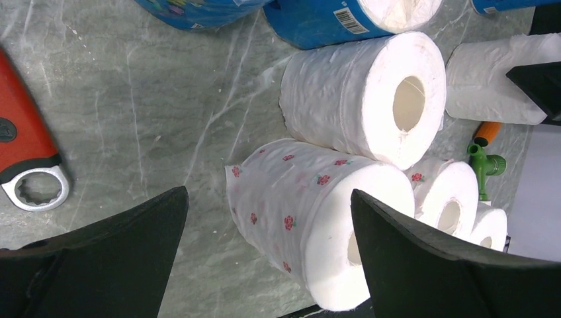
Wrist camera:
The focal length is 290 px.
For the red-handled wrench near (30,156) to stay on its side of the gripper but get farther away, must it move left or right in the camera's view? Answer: left
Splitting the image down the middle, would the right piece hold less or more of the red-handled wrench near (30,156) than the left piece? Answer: less
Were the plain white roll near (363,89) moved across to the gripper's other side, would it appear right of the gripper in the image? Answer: no
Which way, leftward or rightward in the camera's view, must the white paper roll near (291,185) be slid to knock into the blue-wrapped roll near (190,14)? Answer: leftward
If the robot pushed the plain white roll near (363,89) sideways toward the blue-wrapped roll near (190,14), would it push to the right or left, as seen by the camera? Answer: left
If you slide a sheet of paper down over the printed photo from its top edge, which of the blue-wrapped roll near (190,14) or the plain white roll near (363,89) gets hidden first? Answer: the blue-wrapped roll
